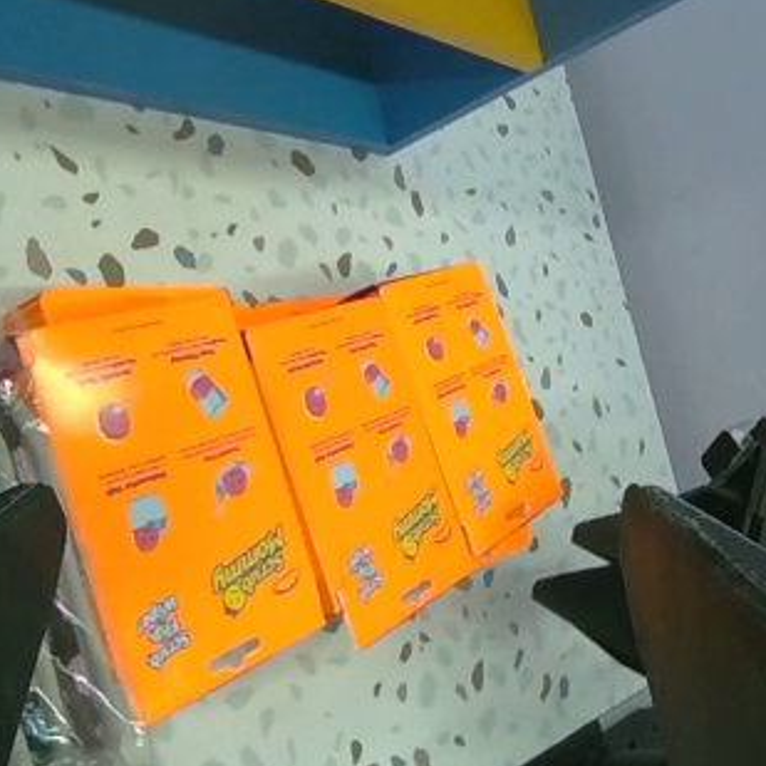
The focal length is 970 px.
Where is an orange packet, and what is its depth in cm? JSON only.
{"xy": [145, 392], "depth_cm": 38.0}
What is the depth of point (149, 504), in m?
0.368
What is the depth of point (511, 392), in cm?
57.6
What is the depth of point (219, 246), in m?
0.549
